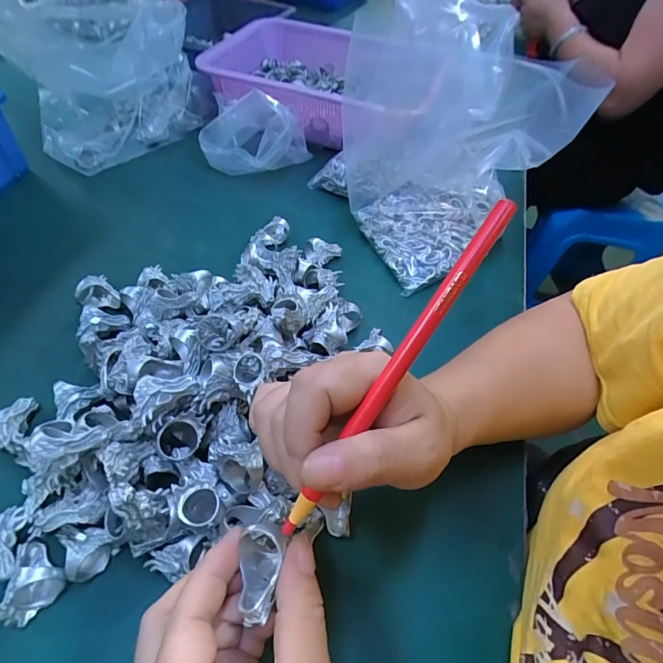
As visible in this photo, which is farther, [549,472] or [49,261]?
[49,261]

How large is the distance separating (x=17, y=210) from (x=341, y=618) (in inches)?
20.13

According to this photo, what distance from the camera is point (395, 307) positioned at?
1.256 ft

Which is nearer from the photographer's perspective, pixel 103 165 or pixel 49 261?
pixel 49 261

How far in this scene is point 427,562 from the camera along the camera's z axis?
0.840 feet

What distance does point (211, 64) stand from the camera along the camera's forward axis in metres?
0.51

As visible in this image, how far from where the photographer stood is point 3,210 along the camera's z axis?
1.464 ft

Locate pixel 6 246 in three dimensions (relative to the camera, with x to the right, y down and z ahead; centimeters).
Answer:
(-33.3, -8.7, 41.4)

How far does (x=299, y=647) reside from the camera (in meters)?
0.15

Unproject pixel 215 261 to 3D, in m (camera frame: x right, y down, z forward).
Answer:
(-0.118, -0.072, 0.411)

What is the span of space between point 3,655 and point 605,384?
0.38m

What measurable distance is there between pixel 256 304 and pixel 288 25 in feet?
1.64

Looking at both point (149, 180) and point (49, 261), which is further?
point (149, 180)

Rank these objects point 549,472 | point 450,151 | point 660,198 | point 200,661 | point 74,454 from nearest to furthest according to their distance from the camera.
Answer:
point 200,661
point 74,454
point 549,472
point 450,151
point 660,198

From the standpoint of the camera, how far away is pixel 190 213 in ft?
1.50

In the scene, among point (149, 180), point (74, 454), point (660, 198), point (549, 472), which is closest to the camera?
point (74, 454)

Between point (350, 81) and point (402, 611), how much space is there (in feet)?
2.02

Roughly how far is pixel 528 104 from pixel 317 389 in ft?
0.99

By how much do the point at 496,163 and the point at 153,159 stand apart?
40.5 centimetres

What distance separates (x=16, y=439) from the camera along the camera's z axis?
0.27m

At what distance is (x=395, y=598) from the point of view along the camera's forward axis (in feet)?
0.80

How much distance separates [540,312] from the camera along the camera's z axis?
0.31 m

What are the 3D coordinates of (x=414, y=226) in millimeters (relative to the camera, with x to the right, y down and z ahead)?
(86, -109, 419)
